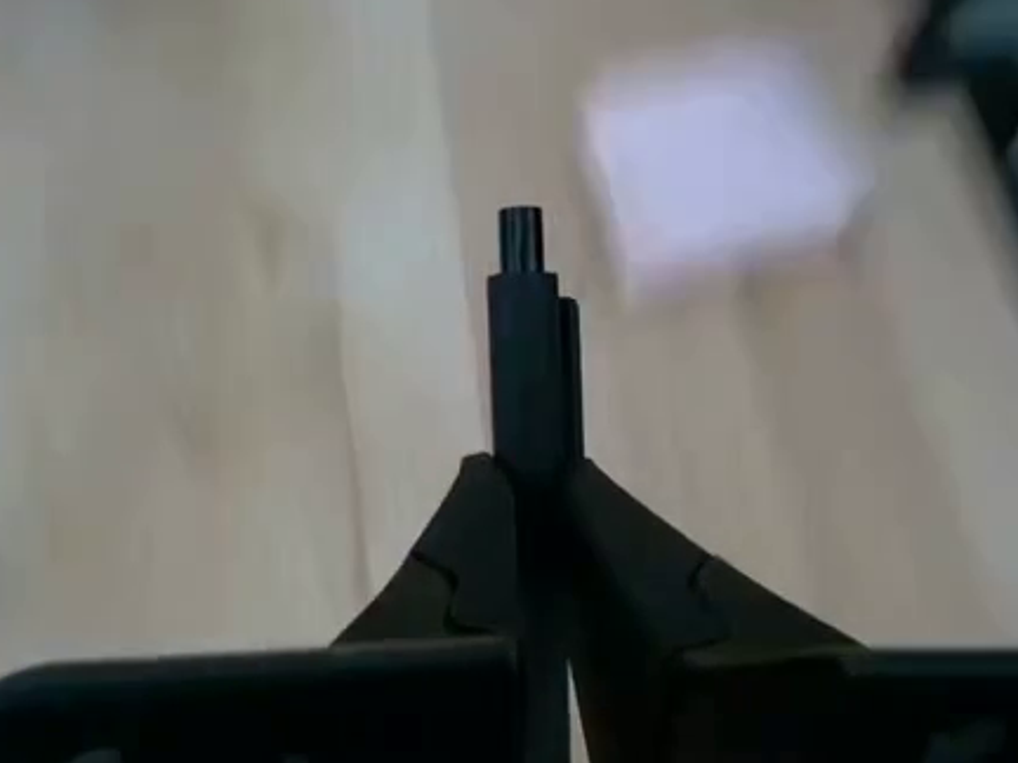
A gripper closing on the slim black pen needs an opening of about 1.2 centimeters.
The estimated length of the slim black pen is 3.7 centimeters.
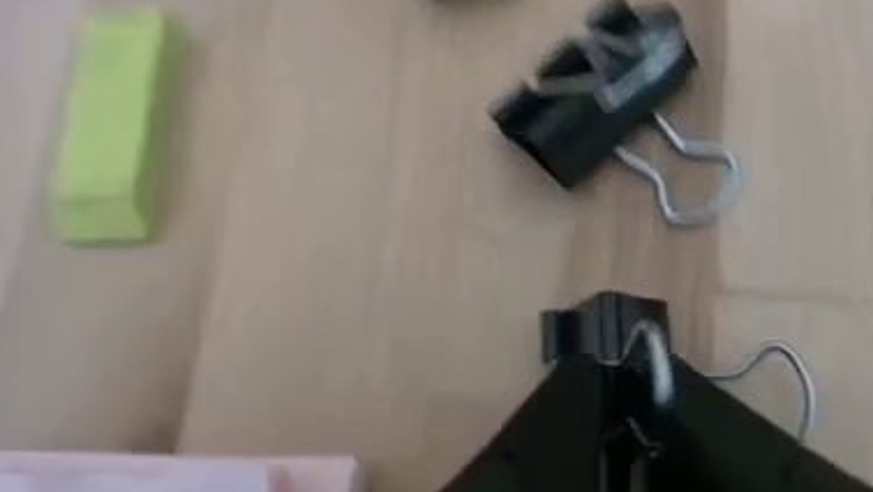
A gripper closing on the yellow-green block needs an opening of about 2.3 centimeters.
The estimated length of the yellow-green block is 4.8 centimeters.
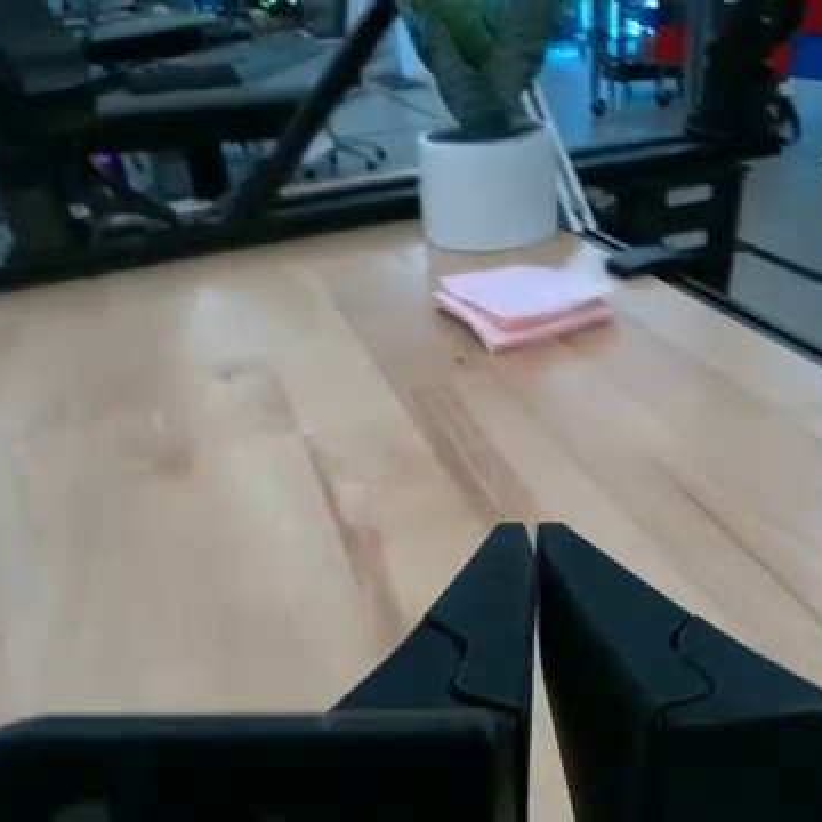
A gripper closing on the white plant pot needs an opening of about 9.6 centimeters.
